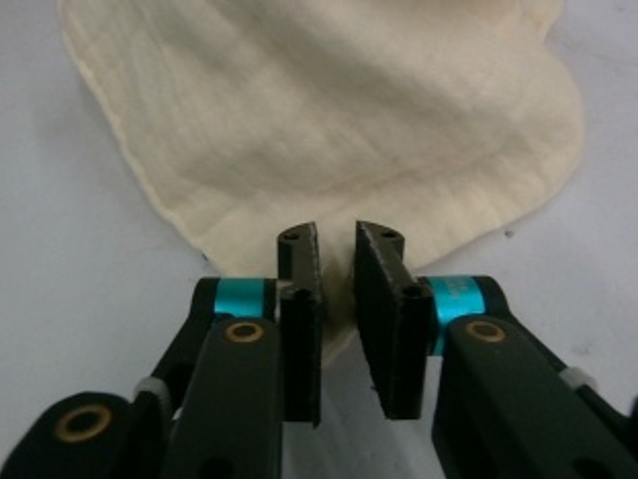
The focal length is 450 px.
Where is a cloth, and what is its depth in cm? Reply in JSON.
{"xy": [338, 113], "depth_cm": 10.5}
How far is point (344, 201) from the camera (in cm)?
10.2
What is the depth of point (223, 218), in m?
0.108
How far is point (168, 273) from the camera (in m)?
0.120
